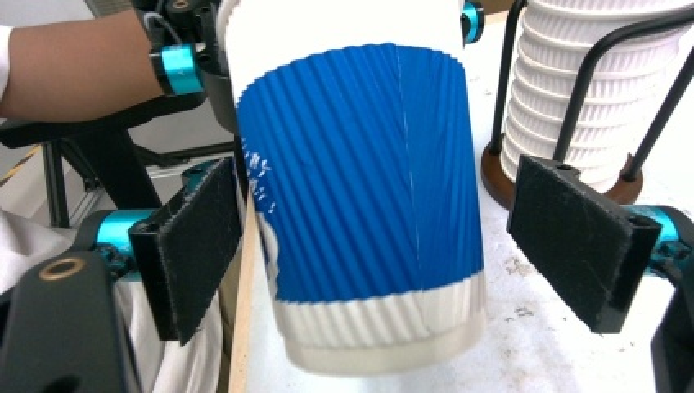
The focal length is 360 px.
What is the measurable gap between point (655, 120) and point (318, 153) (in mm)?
233

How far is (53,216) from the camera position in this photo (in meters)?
1.188

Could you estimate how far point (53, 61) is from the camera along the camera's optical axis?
0.987ft

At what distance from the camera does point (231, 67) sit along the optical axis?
0.104 m

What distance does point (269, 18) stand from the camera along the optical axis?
9.5 centimetres

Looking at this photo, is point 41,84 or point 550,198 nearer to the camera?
point 550,198

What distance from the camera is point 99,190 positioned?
4.693ft

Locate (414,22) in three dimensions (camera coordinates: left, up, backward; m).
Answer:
(-0.017, 0.045, -0.091)

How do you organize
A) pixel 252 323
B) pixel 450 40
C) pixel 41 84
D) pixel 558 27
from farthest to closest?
pixel 41 84, pixel 252 323, pixel 558 27, pixel 450 40

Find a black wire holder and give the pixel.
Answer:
(573, 105)

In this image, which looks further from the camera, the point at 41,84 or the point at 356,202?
the point at 41,84

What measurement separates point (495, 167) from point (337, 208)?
219 mm

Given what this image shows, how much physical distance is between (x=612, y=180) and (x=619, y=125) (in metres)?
0.055

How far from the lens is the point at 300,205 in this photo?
3.61 inches

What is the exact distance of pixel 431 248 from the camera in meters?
0.090

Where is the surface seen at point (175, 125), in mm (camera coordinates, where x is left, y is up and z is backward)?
(866, 357, -1794)

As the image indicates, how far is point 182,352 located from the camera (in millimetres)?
256
